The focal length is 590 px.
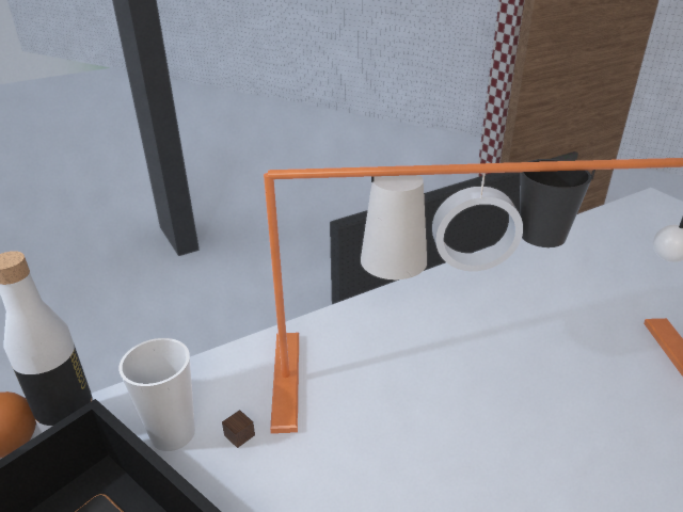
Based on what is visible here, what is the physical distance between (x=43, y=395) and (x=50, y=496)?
0.102 meters

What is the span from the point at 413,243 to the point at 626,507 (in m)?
0.334

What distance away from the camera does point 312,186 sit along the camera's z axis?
2855mm

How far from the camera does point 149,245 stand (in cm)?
242.0

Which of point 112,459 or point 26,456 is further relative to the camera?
point 112,459

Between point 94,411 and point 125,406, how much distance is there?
0.105 meters

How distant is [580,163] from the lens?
1.891 ft

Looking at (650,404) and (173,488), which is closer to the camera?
(173,488)

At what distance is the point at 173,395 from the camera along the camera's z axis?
0.593 m

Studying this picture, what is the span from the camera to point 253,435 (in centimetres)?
65.5

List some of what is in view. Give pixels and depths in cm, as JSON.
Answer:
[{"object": "bottle", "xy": [40, 347], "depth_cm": 57.0}, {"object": "cube", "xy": [238, 429], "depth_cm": 63.5}, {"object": "cup", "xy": [395, 228], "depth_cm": 58.0}]

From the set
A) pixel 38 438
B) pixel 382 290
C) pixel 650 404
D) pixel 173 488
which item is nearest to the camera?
pixel 173 488

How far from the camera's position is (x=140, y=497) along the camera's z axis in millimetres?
592

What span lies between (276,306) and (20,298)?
251mm

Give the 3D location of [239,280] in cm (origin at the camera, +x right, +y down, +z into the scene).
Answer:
(-38.3, 9.0, 221.4)

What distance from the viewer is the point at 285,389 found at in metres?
0.699

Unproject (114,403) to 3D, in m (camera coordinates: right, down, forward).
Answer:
(-0.269, 0.176, 0.700)

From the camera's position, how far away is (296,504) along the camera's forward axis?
0.588 meters
